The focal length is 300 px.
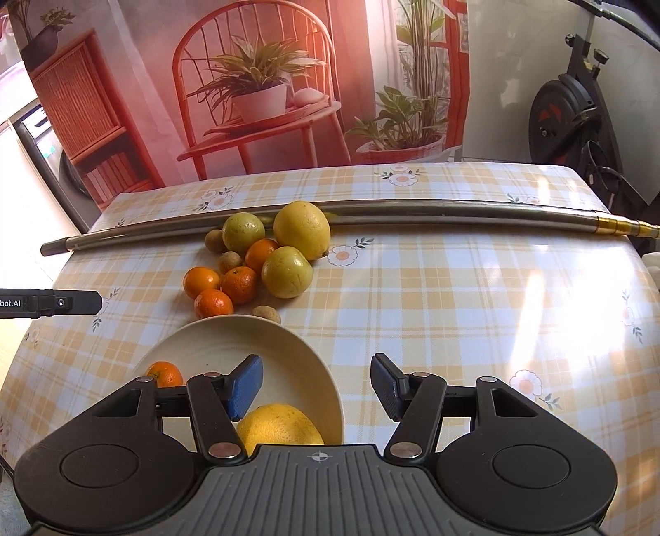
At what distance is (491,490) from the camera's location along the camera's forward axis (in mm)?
40

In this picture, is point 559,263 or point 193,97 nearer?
point 559,263

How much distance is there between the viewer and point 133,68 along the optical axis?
474mm

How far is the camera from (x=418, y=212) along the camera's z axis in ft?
1.017

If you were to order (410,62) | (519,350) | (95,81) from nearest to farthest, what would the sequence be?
(519,350)
(95,81)
(410,62)

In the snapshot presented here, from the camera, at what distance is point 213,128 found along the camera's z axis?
678mm

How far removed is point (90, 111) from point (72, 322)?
1.743 feet

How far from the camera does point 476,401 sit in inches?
2.92

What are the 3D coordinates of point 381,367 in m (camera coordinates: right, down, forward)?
(0.026, 0.031, 0.115)

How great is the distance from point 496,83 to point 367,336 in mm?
1354

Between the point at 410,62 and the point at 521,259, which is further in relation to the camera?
the point at 410,62

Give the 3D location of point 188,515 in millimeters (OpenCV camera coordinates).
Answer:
(-21, 38, 37)

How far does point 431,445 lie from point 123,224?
1.855 feet

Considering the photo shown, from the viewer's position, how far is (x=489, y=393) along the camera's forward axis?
0.246 feet

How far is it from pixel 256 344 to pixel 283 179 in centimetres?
28.8

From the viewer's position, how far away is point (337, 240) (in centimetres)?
33.5

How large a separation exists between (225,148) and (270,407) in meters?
0.731

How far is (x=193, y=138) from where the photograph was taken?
0.678 m

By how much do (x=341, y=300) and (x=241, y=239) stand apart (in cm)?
12.3

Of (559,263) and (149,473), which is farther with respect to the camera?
(559,263)

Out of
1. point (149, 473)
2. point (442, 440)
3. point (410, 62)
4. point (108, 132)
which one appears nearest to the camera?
point (149, 473)

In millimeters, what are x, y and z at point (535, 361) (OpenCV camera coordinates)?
(183, 61, 204)

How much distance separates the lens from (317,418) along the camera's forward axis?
0.682 feet
